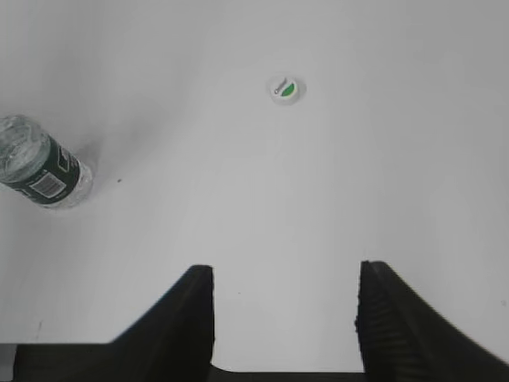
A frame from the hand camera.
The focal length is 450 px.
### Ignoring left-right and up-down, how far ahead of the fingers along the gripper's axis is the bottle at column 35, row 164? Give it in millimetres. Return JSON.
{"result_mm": 275}

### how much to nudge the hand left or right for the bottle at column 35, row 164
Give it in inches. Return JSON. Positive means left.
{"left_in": 8.4}

